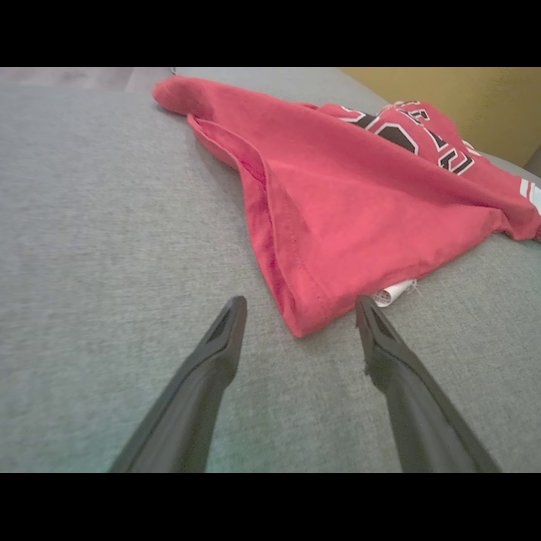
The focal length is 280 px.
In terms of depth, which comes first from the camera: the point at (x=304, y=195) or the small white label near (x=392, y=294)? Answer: the small white label near (x=392, y=294)
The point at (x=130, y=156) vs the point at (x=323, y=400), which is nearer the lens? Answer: the point at (x=323, y=400)
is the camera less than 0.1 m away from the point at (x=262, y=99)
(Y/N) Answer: N
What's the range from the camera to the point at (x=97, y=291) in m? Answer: 0.120 m
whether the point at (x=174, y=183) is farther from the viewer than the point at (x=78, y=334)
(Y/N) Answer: Y
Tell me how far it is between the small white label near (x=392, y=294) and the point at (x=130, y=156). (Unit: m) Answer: 0.185 m
